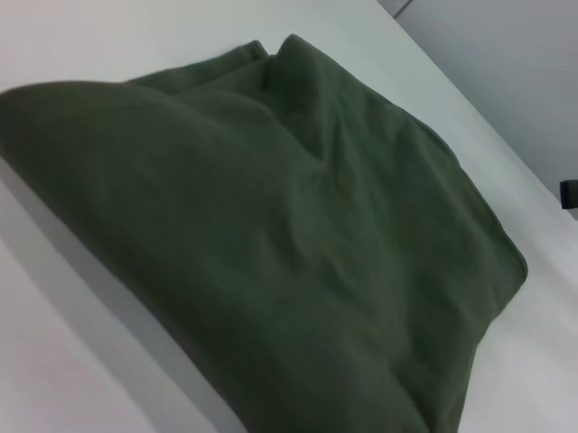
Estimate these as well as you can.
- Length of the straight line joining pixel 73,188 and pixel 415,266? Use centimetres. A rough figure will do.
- 18 centimetres
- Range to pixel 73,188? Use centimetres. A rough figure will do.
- 20 centimetres
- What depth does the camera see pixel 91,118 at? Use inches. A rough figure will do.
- 8 inches
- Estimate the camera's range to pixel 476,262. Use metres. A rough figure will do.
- 0.31 metres
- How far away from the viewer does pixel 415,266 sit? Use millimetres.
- 290 millimetres
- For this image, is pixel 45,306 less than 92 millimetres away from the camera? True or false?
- false
